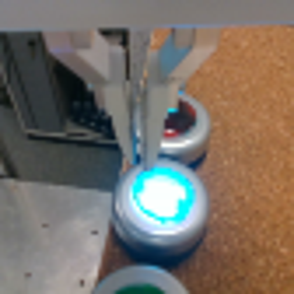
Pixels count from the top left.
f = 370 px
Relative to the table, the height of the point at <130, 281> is 4 centimetres.
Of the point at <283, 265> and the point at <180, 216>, the point at <283, 265> is lower.
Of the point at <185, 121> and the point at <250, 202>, the point at <250, 202> is lower.
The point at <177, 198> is 4 centimetres above the table.
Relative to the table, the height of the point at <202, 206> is 4 centimetres.
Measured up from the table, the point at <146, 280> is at 4 centimetres.
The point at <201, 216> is 4 centimetres above the table.
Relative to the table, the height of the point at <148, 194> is 4 centimetres.
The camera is 26 centimetres above the table.
